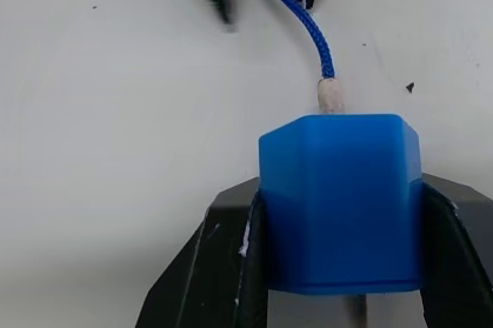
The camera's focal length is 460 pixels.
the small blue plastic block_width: 2.8 centimetres
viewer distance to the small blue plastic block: 7.8 centimetres
